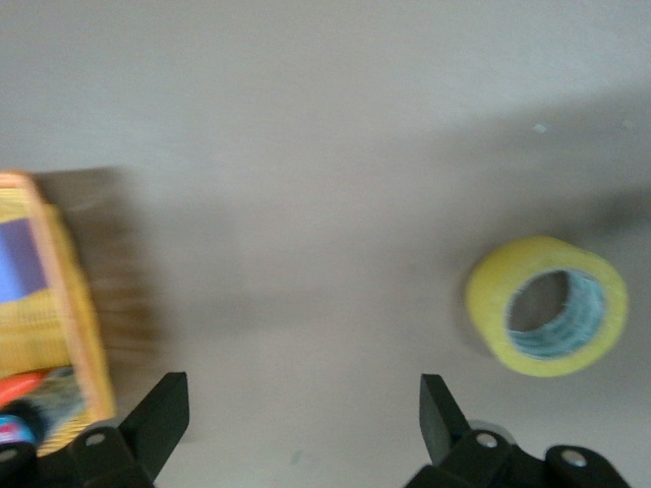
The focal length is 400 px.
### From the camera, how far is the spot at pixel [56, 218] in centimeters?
32.2 cm, roughly.

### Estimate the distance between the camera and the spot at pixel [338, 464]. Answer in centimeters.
Around 40.8 cm.

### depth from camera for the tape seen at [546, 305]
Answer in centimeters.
It's about 35.7 cm away.

